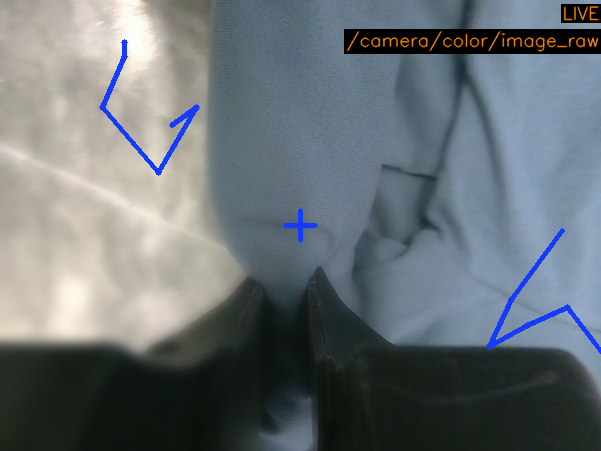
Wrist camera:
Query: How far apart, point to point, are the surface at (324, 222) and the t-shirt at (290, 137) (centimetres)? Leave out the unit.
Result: 3.0
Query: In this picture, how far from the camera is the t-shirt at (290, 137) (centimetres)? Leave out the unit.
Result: 12.7
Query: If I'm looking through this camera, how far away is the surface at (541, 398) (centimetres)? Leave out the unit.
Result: 3.0
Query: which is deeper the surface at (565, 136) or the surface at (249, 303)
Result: surface at (565, 136)
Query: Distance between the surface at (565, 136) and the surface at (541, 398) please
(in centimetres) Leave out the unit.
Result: 16.7
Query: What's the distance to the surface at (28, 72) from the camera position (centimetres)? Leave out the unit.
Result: 15.1
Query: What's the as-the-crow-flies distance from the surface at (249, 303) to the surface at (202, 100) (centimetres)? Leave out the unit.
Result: 9.2
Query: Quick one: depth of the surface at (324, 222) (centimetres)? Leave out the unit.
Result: 13.3
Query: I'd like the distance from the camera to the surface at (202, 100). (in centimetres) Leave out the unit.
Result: 15.9
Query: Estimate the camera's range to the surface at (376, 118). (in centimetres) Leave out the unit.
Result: 14.5
